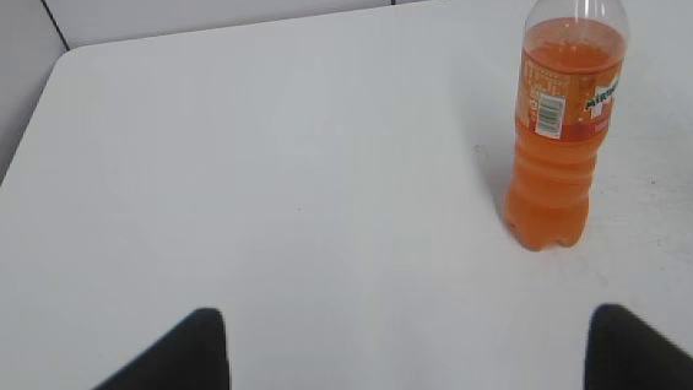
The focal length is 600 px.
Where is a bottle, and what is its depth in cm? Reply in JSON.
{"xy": [577, 33], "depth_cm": 33.8}
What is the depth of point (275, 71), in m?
0.66
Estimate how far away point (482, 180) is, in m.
0.51
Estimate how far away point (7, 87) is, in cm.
61.9
